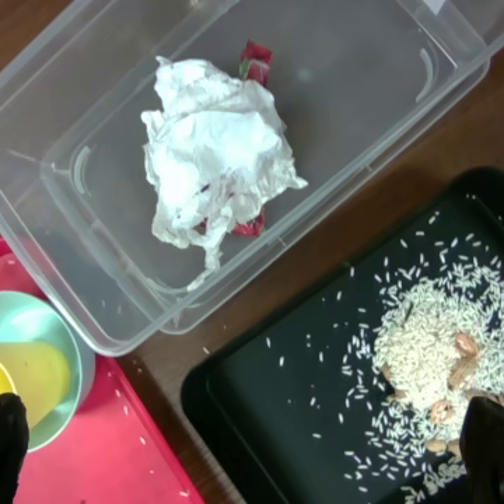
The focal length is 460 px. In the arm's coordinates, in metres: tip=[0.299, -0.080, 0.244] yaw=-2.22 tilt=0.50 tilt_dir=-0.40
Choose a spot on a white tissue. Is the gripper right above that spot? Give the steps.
White tissue: at (217, 149)
Where the gripper would land: (289, 314)
Gap right in the picture ≈ -0.048 m
Gap up in the picture ≈ 0.116 m
Picture right, in the arm's axes = (cos(yaw), sin(yaw)) = (cos(-2.22), sin(-2.22)) = (-0.605, -0.797)
Picture up, in the arm's axes = (-sin(yaw), cos(yaw)) = (0.797, -0.605)
Move = gap right · picture right + gap up · picture up = -0.048 · (-0.605, -0.797) + 0.116 · (0.797, -0.605) = (0.121, -0.032) m
New position = tip + move = (0.299, -0.080) + (0.121, -0.032) = (0.420, -0.112) m
Distance to move = √(0.121² + (-0.032)²) = 0.125 m
Lined up (within 0.02 m)? 0.125 ≥ 0.02, so no
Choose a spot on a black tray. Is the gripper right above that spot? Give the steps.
Black tray: at (252, 415)
Where the gripper would land: (289, 314)
Gap right in the picture ≈ -0.029 m
Gap up in the picture ≈ -0.078 m
Picture right, in the arm's axes = (cos(yaw), sin(yaw)) = (cos(-2.22), sin(-2.22)) = (-0.605, -0.797)
Picture up, in the arm's axes = (-sin(yaw), cos(yaw)) = (0.797, -0.605)
Move = gap right · picture right + gap up · picture up = -0.029 · (-0.605, -0.797) + (-0.078) · (0.797, -0.605) = (-0.045, 0.070) m
New position = tip + move = (0.299, -0.080) + (-0.045, 0.070) = (0.254, -0.010) m
Distance to move = √((-0.045)² + 0.070²) = 0.083 m
Lined up (within 0.02 m)? 0.083 ≥ 0.02, so no
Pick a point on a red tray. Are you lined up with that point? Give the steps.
Red tray: at (109, 462)
Where the gripper would land: (289, 314)
Gap right in the picture ≈ -0.145 m
Gap up in the picture ≈ -0.122 m
Picture right, in the arm's axes = (cos(yaw), sin(yaw)) = (cos(-2.22), sin(-2.22)) = (-0.605, -0.797)
Picture up, in the arm's axes = (-sin(yaw), cos(yaw)) = (0.797, -0.605)
Move = gap right · picture right + gap up · picture up = -0.145 · (-0.605, -0.797) + (-0.122) · (0.797, -0.605) = (-0.010, 0.189) m
New position = tip + move = (0.299, -0.080) + (-0.010, 0.189) = (0.289, 0.109) m
Distance to move = √((-0.010)² + 0.189²) = 0.189 m
Lined up (within 0.02 m)? 0.189 ≥ 0.02, so no
